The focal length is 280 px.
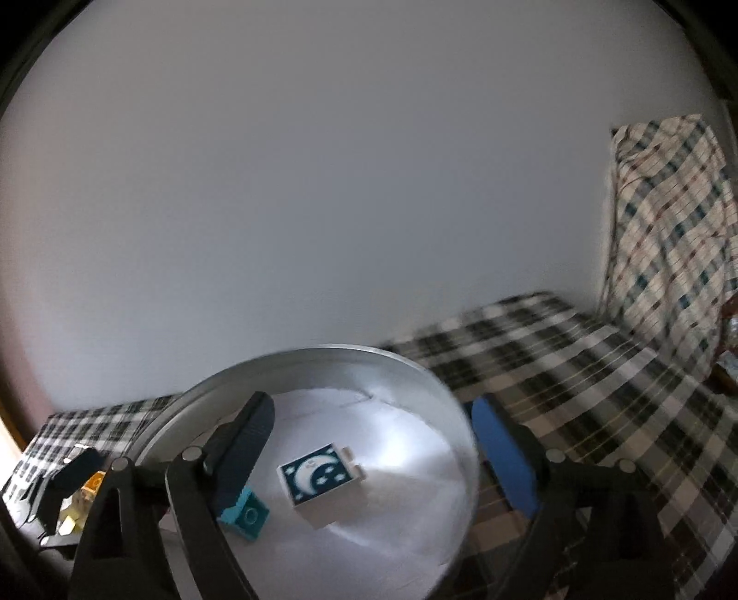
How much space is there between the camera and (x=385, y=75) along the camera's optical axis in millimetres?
251

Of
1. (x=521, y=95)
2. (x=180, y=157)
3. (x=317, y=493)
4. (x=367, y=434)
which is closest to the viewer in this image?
(x=317, y=493)

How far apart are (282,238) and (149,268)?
0.654 ft

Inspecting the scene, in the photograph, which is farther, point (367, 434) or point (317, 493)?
point (367, 434)

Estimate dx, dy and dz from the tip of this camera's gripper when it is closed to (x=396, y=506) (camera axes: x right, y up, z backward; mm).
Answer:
(13, -70, -6)

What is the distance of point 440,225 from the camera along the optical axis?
337 millimetres

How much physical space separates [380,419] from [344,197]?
24.2 cm

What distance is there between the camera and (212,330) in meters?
0.338

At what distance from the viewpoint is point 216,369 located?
1.175 feet

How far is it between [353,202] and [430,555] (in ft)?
1.091

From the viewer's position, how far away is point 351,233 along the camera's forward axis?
1.063ft

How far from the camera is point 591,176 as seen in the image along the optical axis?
336 millimetres

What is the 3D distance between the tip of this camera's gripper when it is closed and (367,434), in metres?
0.115

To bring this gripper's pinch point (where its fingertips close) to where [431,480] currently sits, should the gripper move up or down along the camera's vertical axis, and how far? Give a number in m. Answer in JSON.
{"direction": "down", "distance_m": 0.062}

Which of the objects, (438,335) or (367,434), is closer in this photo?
(367,434)

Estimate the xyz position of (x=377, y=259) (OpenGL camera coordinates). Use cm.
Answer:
(0.8, 7.1, -34.1)

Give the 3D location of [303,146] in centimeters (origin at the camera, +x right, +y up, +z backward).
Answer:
(-7.8, 19.6, -27.5)

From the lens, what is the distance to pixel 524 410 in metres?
0.209

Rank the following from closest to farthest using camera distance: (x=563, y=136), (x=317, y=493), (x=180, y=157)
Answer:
1. (x=317, y=493)
2. (x=180, y=157)
3. (x=563, y=136)

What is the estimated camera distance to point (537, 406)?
20.8 centimetres

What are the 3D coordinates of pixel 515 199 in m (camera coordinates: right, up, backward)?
(0.203, 0.166, -0.337)

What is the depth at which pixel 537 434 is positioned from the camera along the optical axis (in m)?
0.182

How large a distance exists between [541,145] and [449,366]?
353 millimetres

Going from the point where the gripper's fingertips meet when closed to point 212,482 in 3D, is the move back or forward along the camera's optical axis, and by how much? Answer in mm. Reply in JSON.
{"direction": "back", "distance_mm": 69}

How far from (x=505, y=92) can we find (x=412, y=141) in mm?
178

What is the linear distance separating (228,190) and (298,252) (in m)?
0.117

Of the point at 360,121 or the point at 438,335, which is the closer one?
the point at 360,121
